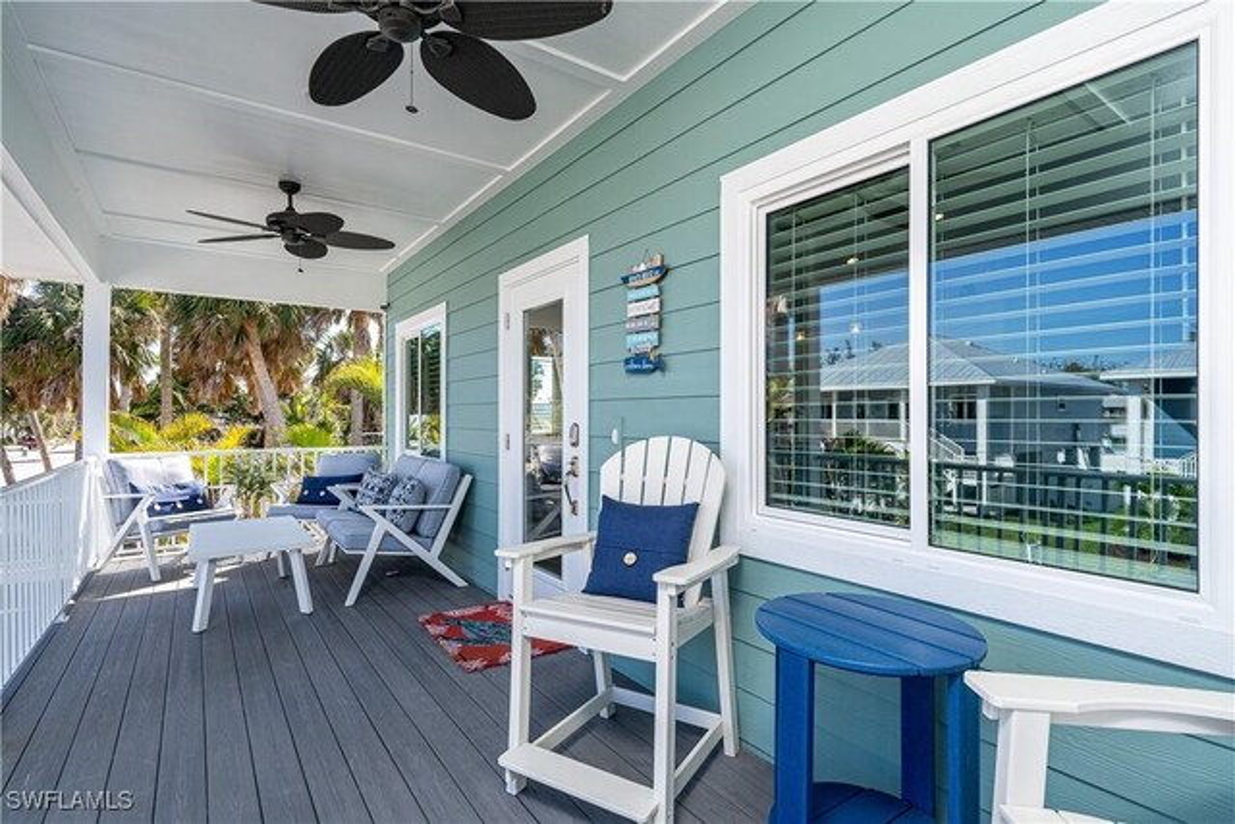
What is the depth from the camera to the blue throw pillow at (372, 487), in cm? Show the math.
Edges: (354, 506), (395, 475)
True size parallel to the image plane ≈ 41.0 cm
Size in the image = √((395 − 354)² + (506 − 475)²) = 51 px
Focal length ≈ 610 px
Depth = focal length × true size / size in the image = 610 × 41.0 / 51 = 490.4 cm
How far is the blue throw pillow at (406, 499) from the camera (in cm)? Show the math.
Edges: (414, 477), (396, 527)
True size parallel to the image plane ≈ 39.2 cm
Size in the image = √((414 − 396)² + (527 − 477)²) = 53 px
Depth = focal length × true size / size in the image = 610 × 39.2 / 53 = 451.2 cm
